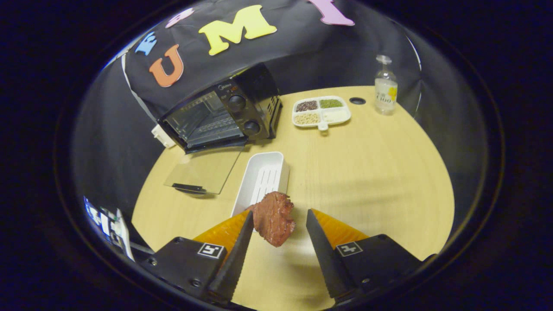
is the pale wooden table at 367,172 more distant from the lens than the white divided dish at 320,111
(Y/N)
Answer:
N
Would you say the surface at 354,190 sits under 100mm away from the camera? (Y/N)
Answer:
N
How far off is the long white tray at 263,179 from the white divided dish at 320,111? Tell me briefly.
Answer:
They're about 258mm apart.
